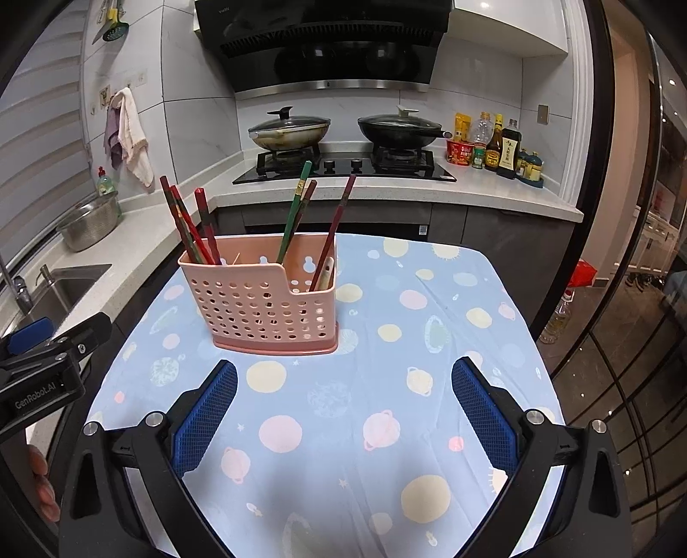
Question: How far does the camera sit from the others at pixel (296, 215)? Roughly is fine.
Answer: 11 inches

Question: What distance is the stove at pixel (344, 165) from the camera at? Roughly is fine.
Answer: 35 inches

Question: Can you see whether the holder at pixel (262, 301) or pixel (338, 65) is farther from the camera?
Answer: pixel (338, 65)

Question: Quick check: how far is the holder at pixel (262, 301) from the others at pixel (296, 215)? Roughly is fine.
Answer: 4 inches

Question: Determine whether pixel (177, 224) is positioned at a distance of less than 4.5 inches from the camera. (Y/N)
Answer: N

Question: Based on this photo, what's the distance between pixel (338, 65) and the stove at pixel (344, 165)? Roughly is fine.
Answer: 20 inches

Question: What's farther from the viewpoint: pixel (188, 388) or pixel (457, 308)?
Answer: pixel (457, 308)

